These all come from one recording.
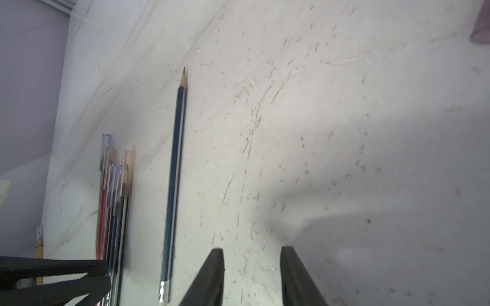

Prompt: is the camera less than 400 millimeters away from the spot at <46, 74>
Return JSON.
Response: {"estimate": false}

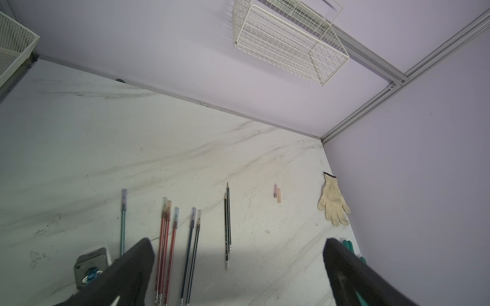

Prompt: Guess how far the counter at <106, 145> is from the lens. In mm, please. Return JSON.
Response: {"estimate_mm": 452}

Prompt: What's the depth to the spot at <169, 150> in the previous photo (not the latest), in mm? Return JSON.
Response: {"estimate_mm": 184}

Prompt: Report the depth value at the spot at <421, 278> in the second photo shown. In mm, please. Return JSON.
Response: {"estimate_mm": 546}

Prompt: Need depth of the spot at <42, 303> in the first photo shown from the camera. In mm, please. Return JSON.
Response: {"estimate_mm": 154}

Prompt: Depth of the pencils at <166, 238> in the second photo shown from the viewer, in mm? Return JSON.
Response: {"estimate_mm": 408}

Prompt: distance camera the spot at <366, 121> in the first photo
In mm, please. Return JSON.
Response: {"estimate_mm": 89}

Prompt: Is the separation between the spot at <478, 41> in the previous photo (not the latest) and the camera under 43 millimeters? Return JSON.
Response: {"estimate": false}

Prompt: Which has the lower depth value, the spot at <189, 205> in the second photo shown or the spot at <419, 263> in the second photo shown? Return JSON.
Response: {"estimate": "spot at <189, 205> in the second photo shown"}

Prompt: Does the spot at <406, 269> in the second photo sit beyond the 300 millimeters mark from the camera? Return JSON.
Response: {"estimate": true}

